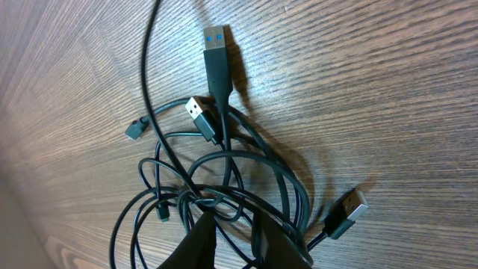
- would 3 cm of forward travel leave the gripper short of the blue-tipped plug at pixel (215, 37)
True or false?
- True.
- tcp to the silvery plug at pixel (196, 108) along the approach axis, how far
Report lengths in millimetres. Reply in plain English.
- Depth-wise, along the approach, the silvery plug at pixel (196, 108) lies in front of the fingers by 75 mm.
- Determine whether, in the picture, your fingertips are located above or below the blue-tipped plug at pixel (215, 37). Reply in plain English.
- The fingertips appear below the blue-tipped plug at pixel (215, 37) in the picture.
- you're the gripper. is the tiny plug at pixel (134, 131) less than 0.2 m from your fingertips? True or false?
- True.
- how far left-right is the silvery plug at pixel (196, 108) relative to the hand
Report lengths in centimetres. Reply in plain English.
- I need to move sideways to line up with the silvery plug at pixel (196, 108), and the move is 2.6 cm to the left.
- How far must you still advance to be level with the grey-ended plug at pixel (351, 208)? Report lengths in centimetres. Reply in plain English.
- The approach depth from the fingertips to the grey-ended plug at pixel (351, 208) is about 3.1 cm.
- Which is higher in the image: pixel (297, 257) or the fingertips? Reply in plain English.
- The fingertips are higher in the image.
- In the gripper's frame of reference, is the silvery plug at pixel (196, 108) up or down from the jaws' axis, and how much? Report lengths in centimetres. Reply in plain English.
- For the arm to point straight at the silvery plug at pixel (196, 108), its up/down shift in the gripper's frame is 2.2 cm up.
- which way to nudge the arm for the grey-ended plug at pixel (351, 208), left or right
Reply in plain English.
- For alignment with the grey-ended plug at pixel (351, 208), the direction of travel is right.
